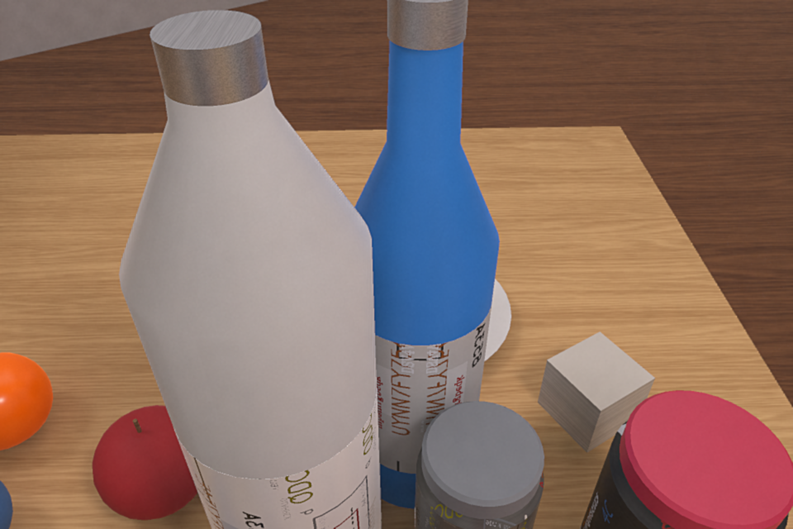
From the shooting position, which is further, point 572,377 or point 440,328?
point 572,377

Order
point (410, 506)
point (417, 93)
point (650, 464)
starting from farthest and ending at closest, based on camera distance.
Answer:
1. point (410, 506)
2. point (650, 464)
3. point (417, 93)

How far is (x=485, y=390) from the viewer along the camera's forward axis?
471mm

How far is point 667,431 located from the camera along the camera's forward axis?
292 mm

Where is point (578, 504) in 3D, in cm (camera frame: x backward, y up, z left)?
(-40.2, -15.1, -11.5)

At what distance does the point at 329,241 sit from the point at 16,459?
351 mm

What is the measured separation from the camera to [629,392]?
1.352 ft

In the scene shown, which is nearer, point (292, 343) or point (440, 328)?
point (292, 343)

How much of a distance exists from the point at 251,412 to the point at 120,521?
0.240m

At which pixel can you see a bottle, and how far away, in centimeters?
(425, 241), 27.4 centimeters

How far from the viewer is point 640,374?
423mm

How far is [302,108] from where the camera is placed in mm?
2266

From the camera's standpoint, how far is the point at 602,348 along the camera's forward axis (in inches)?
17.36

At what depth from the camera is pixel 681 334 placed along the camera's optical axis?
514 millimetres

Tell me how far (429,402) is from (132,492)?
0.177 m

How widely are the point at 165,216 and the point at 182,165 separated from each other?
1.7 cm

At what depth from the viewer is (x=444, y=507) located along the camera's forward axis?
0.297m

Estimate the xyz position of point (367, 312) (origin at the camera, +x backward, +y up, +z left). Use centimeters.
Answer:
(-23.1, -1.7, 1.1)
